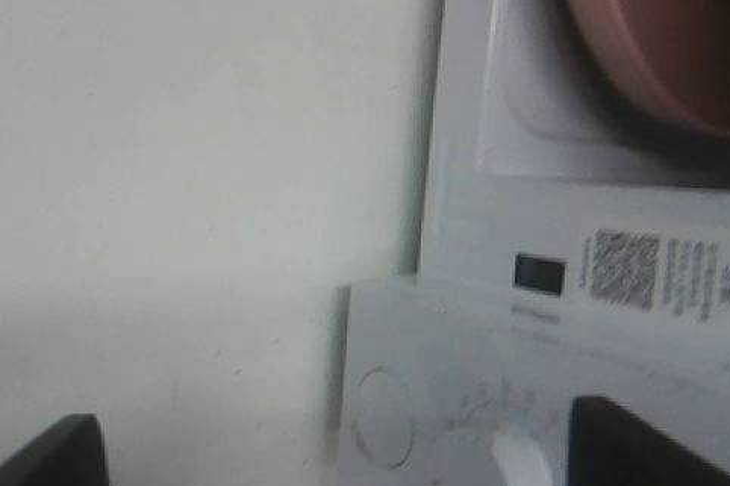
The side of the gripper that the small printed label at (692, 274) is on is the right.
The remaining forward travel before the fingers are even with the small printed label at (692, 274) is 7 cm.
